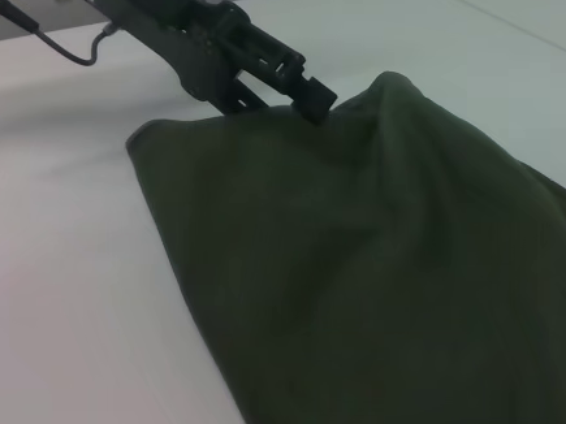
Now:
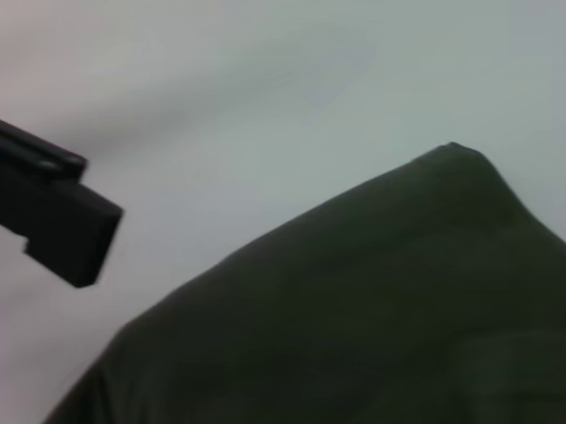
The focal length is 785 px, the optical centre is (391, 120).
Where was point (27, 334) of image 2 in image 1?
[122, 250]
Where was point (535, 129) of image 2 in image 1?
[549, 140]
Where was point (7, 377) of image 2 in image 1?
[103, 274]
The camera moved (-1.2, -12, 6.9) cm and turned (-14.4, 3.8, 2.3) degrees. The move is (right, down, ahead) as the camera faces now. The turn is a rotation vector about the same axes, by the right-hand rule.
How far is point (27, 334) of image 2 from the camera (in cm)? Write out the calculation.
Same point in image 1: (122, 250)
Lens distortion: small
Corrected for the turn = (122, 250) rotated by (14.4, -3.8, -2.3) degrees = (67, 64)
Disparity in y = 64 - 334 = -270 px
Pixels from centre = 64 - 120 = -56 px
Depth = (focal length * move down - pixels from centre * move ahead) / disparity = (785 * (-12) - (-56) * 6.9) / (-270) = (-9420 - (-386.4)) / (-270) = -9033.6 / (-270) = 33.5 cm
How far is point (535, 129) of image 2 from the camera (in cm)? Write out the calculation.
Same point in image 1: (549, 140)
Lens distortion: small
Corrected for the turn = (549, 140) rotated by (14.4, -3.8, -2.3) degrees = (495, -65)
Disparity in y = -65 - 129 = -194 px
Pixels from centre = -65 - 120 = -185 px
Depth = (focal length * move down - pixels from centre * move ahead) / disparity = (785 * (-12) - (-185) * 6.9) / (-194) = (-9420 - (-1276.5)) / (-194) = -8143.5 / (-194) = 42.0 cm
